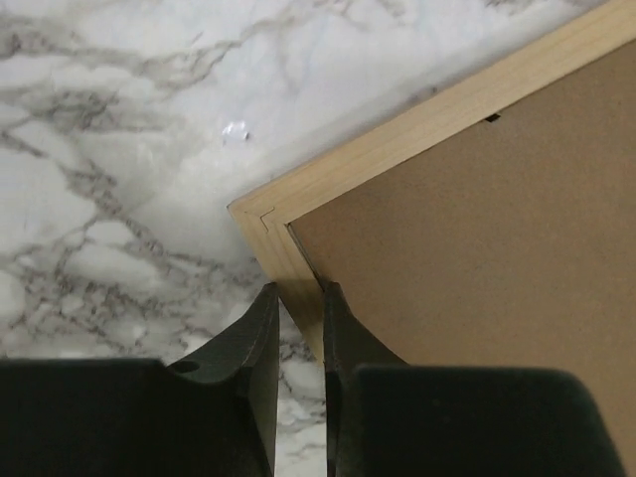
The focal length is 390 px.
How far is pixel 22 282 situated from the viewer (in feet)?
0.510

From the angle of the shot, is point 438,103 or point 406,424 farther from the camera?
point 438,103

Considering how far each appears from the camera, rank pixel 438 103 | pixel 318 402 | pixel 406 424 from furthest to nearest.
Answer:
pixel 318 402
pixel 438 103
pixel 406 424

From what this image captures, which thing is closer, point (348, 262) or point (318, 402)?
point (348, 262)

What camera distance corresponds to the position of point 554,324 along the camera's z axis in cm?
17.1

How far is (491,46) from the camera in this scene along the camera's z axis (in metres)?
0.144

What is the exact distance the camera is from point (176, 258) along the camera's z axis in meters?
0.157

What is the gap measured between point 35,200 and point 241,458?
0.135 meters

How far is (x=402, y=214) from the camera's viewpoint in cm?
15.2

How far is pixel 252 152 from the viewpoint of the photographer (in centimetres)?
14.8

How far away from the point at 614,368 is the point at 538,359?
38 millimetres

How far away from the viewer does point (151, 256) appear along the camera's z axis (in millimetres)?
156

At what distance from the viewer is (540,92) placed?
0.142 metres

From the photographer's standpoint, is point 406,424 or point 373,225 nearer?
point 406,424

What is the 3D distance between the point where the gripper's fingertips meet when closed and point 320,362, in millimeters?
35

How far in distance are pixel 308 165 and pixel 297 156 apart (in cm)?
1.4

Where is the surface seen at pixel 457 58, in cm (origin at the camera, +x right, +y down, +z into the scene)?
(5.1, -6.9, 14.4)

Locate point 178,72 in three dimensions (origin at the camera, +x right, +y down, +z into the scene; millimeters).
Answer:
(-52, -62, 139)

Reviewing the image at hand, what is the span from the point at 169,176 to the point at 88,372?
0.126 meters

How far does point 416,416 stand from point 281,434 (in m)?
0.171

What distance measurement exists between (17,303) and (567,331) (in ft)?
0.774

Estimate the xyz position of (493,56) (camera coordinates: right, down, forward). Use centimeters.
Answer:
(6.4, -7.0, 14.4)

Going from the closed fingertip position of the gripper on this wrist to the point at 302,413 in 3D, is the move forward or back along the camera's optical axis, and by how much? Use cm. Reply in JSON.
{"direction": "forward", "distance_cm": 3.1}

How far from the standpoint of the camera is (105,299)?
0.524 ft

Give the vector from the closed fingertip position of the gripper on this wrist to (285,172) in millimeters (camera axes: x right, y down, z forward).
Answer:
(-7, -46, 1)

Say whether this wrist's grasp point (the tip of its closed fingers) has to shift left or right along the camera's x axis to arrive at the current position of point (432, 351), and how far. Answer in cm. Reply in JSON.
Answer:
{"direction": "right", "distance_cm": 5.6}

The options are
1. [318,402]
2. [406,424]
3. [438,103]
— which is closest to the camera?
[406,424]
